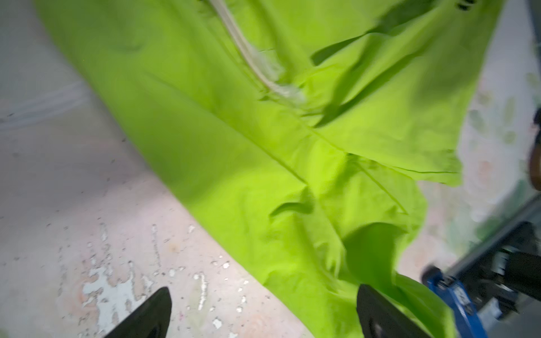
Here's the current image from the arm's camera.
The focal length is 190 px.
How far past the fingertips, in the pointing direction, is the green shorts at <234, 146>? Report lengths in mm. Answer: 131 mm forward.
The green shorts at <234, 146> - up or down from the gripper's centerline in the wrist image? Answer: Shift up.
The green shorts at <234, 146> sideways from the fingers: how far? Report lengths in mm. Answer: 28 mm to the left to line up with the green shorts at <234, 146>.
